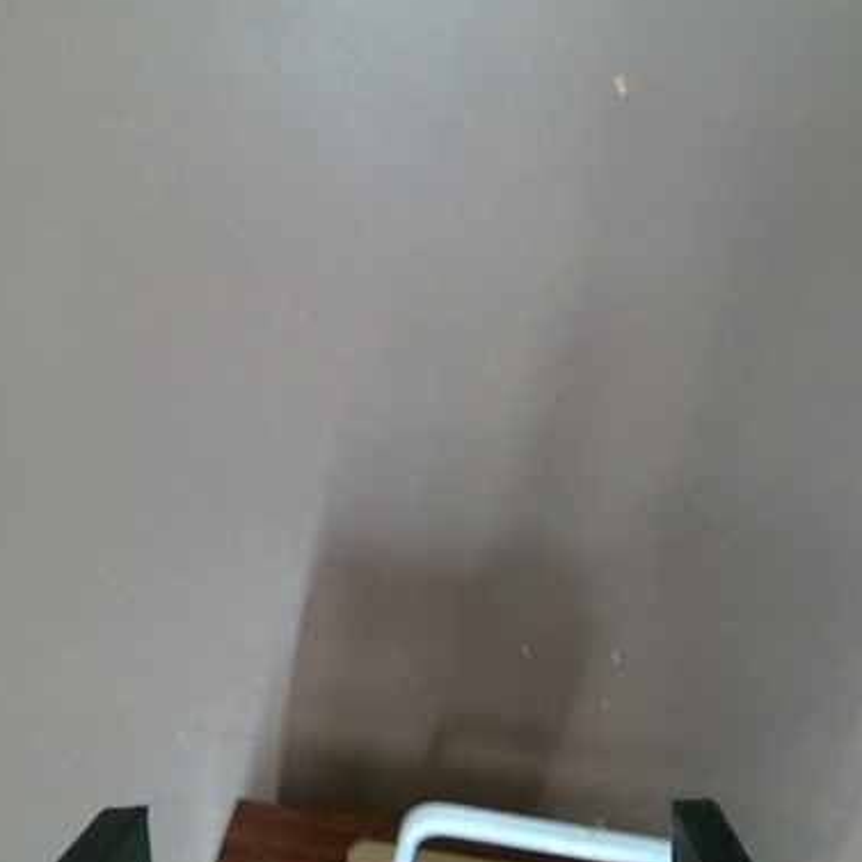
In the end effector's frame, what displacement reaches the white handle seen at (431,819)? Left 0.4 centimeters; down 10.9 centimeters; forward 21.7 centimeters.
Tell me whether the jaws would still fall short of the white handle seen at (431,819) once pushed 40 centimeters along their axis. Nope.
